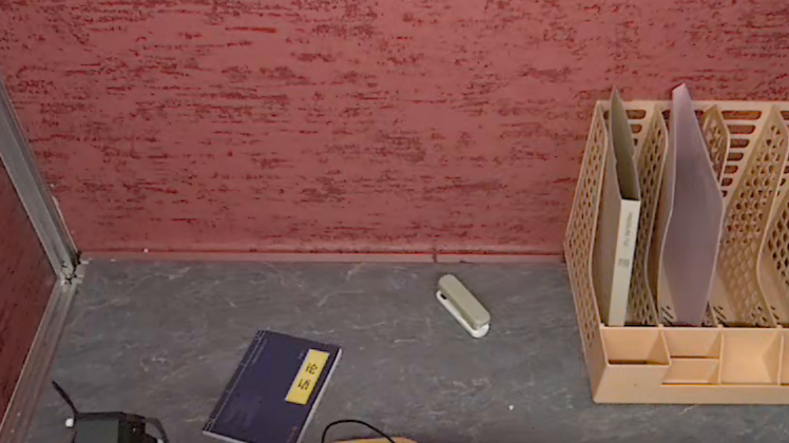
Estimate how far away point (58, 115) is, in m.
1.070
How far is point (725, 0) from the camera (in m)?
0.936
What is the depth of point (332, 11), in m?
0.946
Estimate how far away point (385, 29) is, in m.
0.960
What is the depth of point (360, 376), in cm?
108.9
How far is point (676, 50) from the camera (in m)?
0.987
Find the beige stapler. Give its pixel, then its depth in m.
(453, 294), 1.150 m
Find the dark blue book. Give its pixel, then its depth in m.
(266, 407), 1.043 m
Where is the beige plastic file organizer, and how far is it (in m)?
(692, 241), 1.048 m
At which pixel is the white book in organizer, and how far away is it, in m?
(622, 196), 0.884 m
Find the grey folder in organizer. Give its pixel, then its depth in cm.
(693, 238), 104.7 cm
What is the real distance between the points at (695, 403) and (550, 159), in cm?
40.6
